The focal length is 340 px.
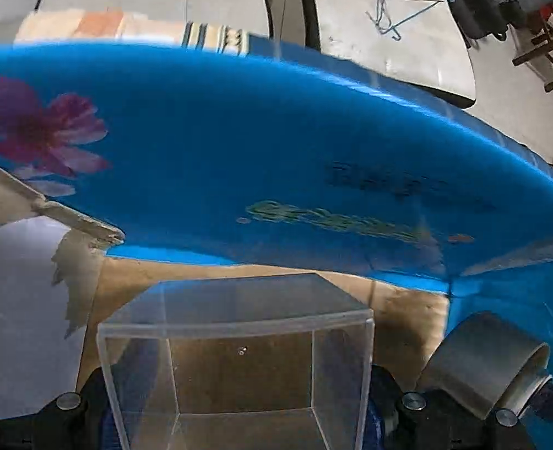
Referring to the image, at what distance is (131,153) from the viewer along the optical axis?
0.088 metres

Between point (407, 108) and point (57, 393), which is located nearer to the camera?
point (407, 108)

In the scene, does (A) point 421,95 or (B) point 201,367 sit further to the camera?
(B) point 201,367

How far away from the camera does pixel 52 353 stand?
5.06 inches

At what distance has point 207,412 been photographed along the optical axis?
0.142m

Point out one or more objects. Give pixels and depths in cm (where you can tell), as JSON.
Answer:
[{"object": "open blue carton", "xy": [237, 157], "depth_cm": 9.2}, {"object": "clear plastic box", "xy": [237, 400]}]

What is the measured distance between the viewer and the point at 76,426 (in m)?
0.060

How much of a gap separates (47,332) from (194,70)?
5.36 inches

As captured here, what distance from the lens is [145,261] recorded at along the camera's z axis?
0.156 metres

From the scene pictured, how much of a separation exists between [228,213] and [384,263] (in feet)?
0.313

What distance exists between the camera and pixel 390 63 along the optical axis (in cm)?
57.7

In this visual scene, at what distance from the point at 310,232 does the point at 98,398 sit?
0.328 feet

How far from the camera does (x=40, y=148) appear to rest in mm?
80

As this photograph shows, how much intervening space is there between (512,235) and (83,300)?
0.210 meters

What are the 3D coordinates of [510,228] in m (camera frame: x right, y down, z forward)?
(0.108, 0.000, 0.128)

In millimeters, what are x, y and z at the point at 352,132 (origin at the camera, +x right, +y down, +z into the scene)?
(20, -23, 82)

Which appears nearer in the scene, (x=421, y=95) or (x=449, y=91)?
(x=421, y=95)

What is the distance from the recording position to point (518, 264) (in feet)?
0.555
